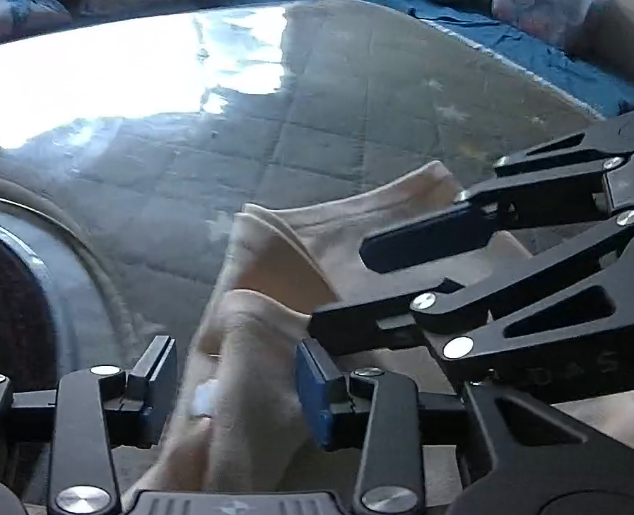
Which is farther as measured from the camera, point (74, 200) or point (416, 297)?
point (74, 200)

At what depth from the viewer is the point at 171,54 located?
0.409m

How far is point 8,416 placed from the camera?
81mm

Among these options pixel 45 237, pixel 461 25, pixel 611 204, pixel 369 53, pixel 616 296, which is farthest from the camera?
pixel 461 25

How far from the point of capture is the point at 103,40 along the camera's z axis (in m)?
0.420

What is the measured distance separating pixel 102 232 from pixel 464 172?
0.228 metres

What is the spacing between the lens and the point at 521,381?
0.111 meters

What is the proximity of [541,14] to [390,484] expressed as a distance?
2.080 metres

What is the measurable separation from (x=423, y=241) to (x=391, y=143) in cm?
16.1

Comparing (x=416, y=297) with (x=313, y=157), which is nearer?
(x=416, y=297)

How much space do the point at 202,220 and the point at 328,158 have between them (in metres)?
0.099

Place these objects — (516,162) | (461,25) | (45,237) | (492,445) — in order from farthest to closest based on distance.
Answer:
1. (461,25)
2. (45,237)
3. (516,162)
4. (492,445)

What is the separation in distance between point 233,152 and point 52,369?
0.174 metres

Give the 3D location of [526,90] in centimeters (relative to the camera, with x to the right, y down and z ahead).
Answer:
(21.7, -16.2, 48.2)

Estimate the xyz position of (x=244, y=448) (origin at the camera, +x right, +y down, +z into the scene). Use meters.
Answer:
(-0.019, 0.055, 0.142)

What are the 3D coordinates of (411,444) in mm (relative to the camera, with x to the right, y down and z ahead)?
(15, 29, 78)

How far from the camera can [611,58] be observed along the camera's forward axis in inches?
70.30

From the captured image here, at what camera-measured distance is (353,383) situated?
115mm

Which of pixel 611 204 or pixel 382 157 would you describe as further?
pixel 382 157

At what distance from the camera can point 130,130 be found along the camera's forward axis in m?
0.311

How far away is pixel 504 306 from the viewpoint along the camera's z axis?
0.427ft

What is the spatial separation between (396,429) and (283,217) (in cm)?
18.3

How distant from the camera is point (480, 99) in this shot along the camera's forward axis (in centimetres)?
43.4
